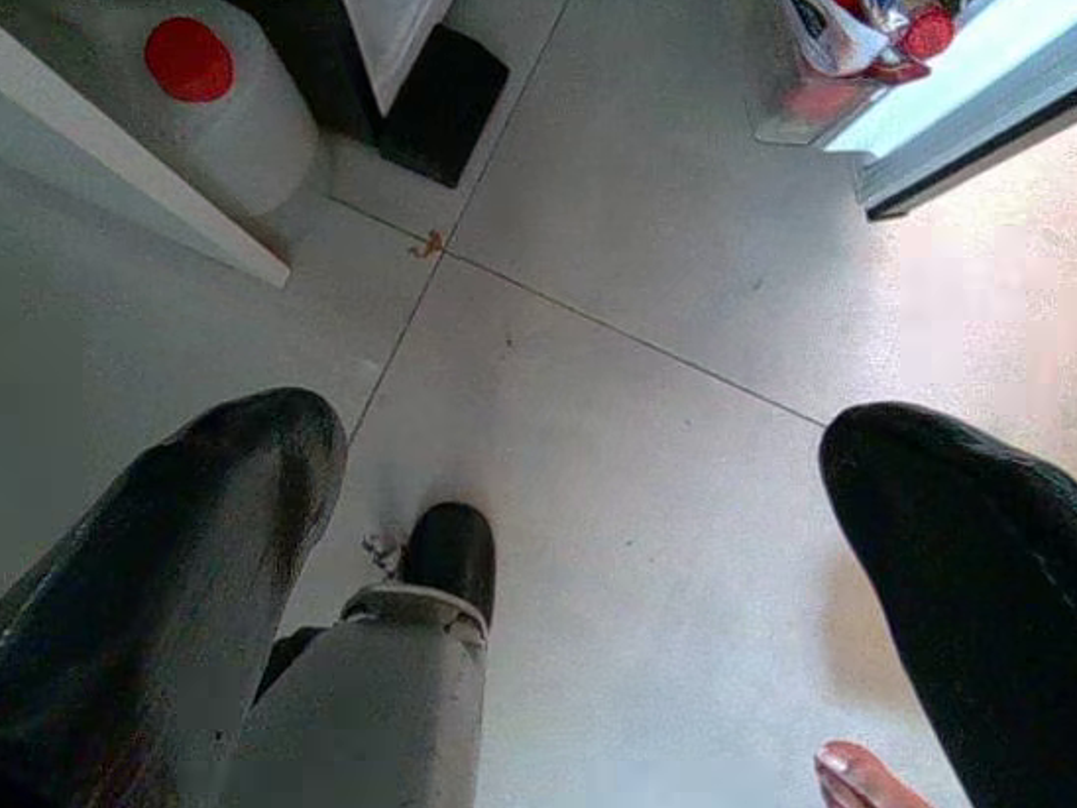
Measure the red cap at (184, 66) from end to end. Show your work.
Real size ≈ 4.3 cm
Edges: (162, 89), (216, 35)
Size in pixels = sqrt((216 - 162)^2 + (89 - 35)^2) = 76 px
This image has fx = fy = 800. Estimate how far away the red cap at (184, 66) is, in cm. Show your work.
Distance = focal length * real size / size in pixels = 800 * 4.3 / 76 = 45.3 cm
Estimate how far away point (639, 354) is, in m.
0.65
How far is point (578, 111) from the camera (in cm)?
65.9
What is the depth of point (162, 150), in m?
0.43
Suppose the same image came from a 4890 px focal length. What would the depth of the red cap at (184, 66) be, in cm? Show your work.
Distance = focal length * real size / size in pixels = 4890 * 4.3 / 76 = 276.7 cm
